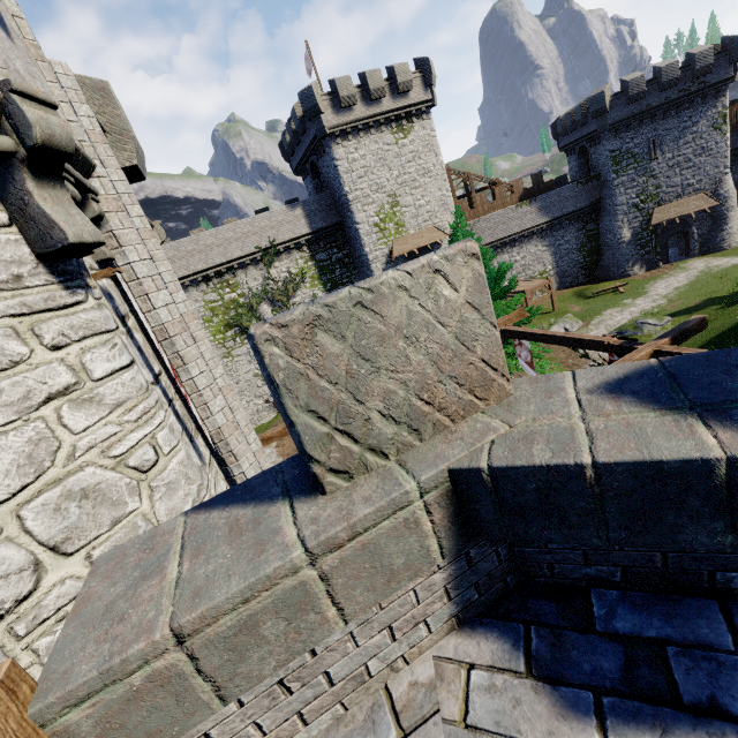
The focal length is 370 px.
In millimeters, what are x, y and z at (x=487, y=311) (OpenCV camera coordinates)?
(691, -334, 2158)

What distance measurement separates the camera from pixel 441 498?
1.94m

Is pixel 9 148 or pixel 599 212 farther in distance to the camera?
pixel 599 212

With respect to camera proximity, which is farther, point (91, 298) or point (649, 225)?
point (649, 225)

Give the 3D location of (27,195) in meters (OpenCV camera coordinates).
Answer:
(-3.33, -1.69, 3.59)

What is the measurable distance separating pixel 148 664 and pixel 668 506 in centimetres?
229

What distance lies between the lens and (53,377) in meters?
3.73

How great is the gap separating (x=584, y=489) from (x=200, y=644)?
6.00 feet

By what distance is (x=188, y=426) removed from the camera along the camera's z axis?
598cm

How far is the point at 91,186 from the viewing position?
4.98 meters

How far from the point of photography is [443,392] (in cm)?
215

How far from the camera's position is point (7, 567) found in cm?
321

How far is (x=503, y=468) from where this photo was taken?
1789 mm

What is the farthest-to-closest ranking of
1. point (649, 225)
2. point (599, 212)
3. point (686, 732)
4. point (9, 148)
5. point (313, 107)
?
point (599, 212) → point (649, 225) → point (313, 107) → point (9, 148) → point (686, 732)

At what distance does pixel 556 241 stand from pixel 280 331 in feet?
144

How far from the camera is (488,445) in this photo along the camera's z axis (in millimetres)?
1964

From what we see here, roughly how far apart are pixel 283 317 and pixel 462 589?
184cm

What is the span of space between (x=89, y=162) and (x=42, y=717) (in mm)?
6096

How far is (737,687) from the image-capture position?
1.57 metres

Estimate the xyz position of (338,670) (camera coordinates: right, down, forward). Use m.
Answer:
(-0.16, 1.56, 1.91)

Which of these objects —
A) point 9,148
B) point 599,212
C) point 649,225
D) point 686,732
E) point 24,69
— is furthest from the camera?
point 599,212

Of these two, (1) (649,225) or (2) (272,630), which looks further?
(1) (649,225)

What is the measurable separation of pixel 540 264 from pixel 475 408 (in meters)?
42.2
